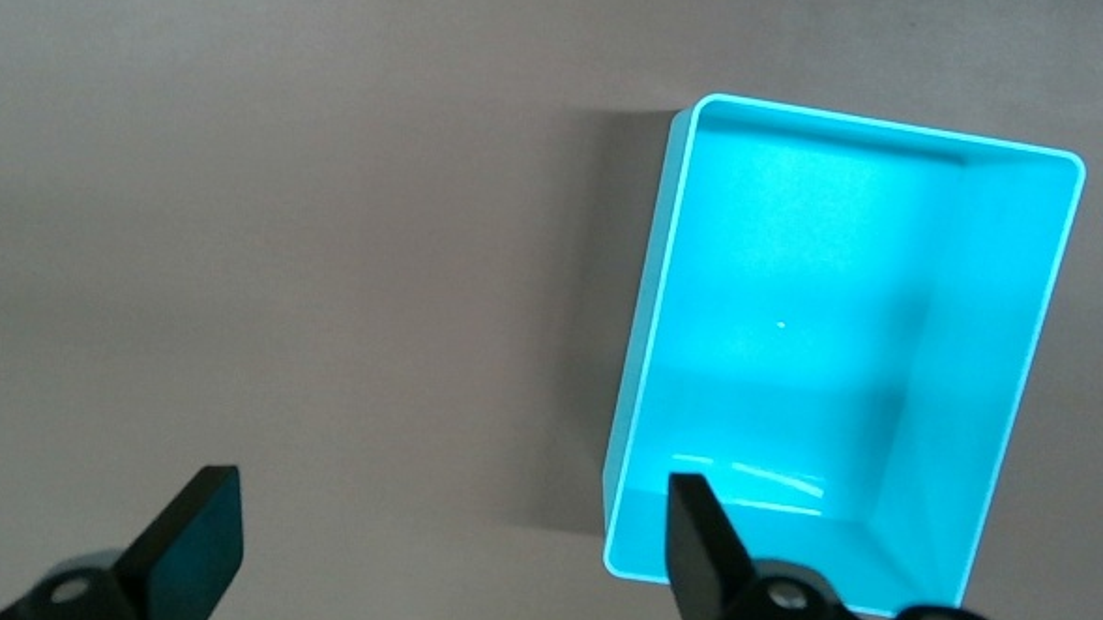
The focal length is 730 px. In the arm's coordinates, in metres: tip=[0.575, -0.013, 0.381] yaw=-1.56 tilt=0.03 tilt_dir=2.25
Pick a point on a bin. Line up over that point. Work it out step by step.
Bin: pixel (639, 351)
Spot straight below the gripper: (502, 230)
Error right in the image ≈ 0.087 m
Error up in the image ≈ -0.062 m
Image right, in the arm's axes = (cos(yaw), sin(yaw)) = (cos(-1.56), sin(-1.56)) = (0.011, -1.000)
Image up, in the arm's axes = (-sin(yaw), cos(yaw)) = (1.000, 0.011)
Move = error right × image right + error up × image up = 0.087 × (0.011, -1.000) + (-0.062) × (1.000, 0.011) = (-0.061, -0.088) m
New position = tip + move = (0.575, -0.013) + (-0.061, -0.088) = (0.514, -0.101) m
Distance to move = √((-0.061)² + (-0.088)²) = 0.107 m
Lined up to begin with (within 0.02 m)? 0.107 ≥ 0.02, so no
